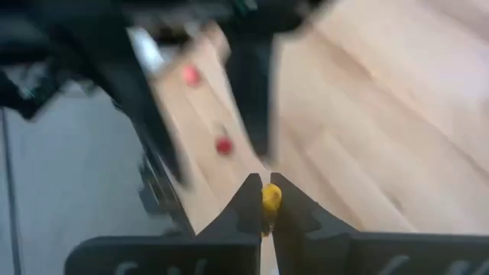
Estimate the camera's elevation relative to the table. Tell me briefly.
The camera is 339 mm above the table.
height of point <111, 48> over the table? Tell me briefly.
Measured up from the table, point <111, 48> is at 285 mm.
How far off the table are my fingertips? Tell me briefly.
The fingertips are 233 mm off the table.
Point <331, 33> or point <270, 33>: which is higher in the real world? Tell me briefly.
Of point <331, 33> and point <270, 33>, point <270, 33> is higher.
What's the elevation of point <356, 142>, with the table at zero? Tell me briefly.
Point <356, 142> is 0 mm above the table.
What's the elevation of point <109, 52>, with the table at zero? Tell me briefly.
Relative to the table, the height of point <109, 52> is 284 mm.
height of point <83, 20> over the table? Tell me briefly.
Measured up from the table, point <83, 20> is at 296 mm.
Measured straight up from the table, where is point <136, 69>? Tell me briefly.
Measured up from the table, point <136, 69> is at 276 mm.
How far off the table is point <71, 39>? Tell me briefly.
Relative to the table, the height of point <71, 39> is 293 mm.
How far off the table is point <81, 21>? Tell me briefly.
Relative to the table, the height of point <81, 21> is 296 mm.
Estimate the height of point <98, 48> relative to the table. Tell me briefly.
Point <98, 48> is 287 mm above the table.
